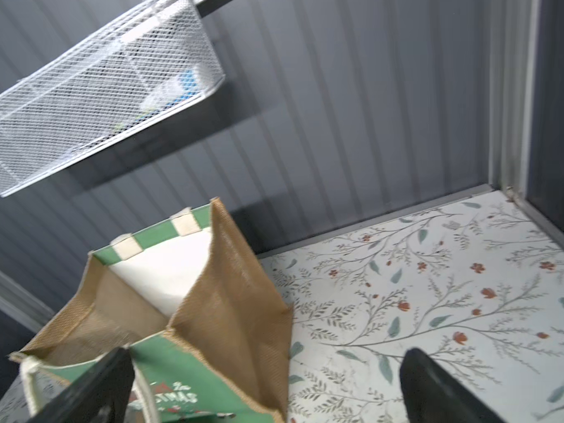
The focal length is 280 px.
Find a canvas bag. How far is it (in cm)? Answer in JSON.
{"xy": [202, 359], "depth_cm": 26.2}
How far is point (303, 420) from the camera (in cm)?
35.6
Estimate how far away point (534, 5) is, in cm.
35.4
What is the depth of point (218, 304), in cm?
29.7
